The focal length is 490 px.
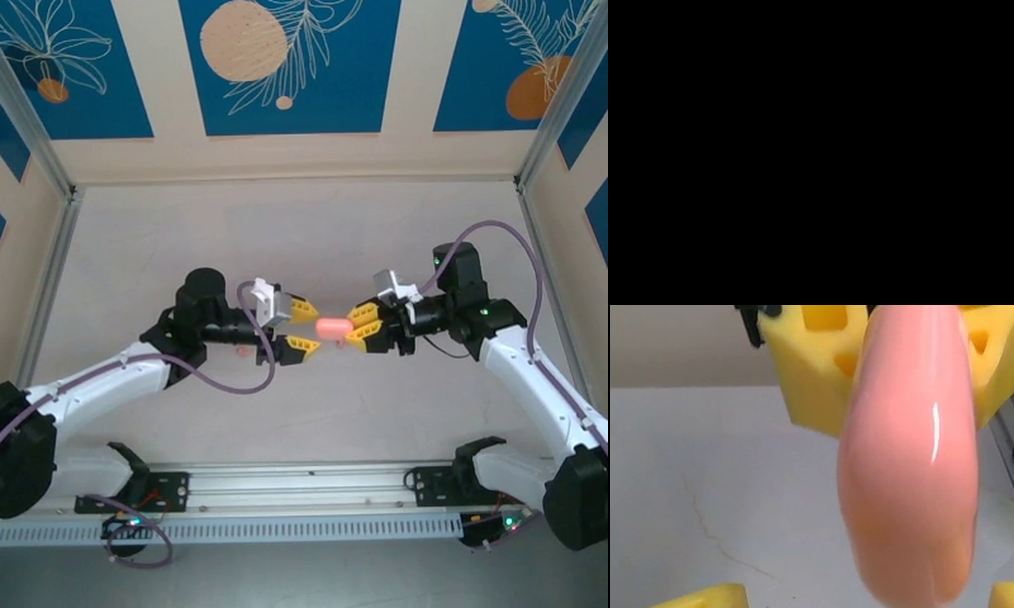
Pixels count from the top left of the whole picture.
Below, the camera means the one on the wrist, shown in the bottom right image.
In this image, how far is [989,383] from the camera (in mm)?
104

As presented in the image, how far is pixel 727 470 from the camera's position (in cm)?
52.3

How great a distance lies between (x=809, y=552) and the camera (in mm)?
424

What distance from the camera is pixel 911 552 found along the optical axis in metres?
0.072

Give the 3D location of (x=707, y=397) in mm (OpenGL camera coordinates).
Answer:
(-134, 77, -647)

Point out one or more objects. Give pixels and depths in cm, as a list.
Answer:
- charging case (910,453): 6.6 cm

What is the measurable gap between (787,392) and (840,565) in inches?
12.04

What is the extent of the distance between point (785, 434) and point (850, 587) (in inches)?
8.85

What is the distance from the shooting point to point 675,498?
1.624 ft

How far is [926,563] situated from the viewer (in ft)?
0.243

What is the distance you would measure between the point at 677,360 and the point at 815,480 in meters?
0.335

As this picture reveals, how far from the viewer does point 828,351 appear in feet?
0.361

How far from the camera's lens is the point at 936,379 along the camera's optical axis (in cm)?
7.2

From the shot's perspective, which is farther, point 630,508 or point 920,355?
point 630,508

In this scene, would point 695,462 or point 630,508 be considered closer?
point 630,508

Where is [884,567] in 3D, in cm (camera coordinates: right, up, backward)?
(1.1, -1.7, -7.6)

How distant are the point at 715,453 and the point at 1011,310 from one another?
0.467 meters

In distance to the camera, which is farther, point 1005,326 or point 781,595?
point 781,595
